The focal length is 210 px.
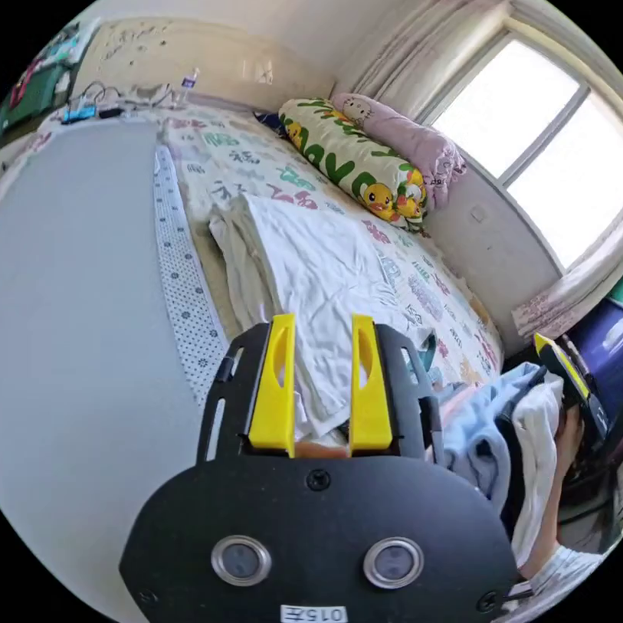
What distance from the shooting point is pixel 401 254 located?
699 mm

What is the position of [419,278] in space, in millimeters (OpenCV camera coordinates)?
(366, -113, 665)

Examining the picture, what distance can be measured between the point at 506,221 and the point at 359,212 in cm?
92.9

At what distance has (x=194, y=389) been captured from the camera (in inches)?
7.42

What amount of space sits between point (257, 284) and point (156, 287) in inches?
5.02

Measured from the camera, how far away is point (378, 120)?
77.4 centimetres

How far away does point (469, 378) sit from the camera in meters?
0.476

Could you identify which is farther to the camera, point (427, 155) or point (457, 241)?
point (457, 241)

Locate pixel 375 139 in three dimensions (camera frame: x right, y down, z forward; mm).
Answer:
(301, -840, 813)

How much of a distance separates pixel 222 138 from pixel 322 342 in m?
0.847

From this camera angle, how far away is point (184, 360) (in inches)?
7.84

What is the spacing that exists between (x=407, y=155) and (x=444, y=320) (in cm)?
74.7

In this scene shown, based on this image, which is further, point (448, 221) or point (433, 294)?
point (448, 221)

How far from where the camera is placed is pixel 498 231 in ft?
2.879

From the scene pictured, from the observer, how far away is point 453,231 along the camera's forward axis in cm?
106.5

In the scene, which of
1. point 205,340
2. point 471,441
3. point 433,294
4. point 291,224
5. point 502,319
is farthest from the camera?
point 502,319

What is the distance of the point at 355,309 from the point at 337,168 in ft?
2.503

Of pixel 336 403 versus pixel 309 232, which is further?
pixel 309 232

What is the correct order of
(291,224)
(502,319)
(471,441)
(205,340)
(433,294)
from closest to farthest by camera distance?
(471,441)
(205,340)
(291,224)
(433,294)
(502,319)

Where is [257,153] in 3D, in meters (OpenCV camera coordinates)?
(-0.203, -0.571, 0.645)

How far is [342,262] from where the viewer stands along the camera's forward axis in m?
0.356

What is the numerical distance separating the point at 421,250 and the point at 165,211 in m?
0.999

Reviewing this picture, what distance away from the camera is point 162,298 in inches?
8.69
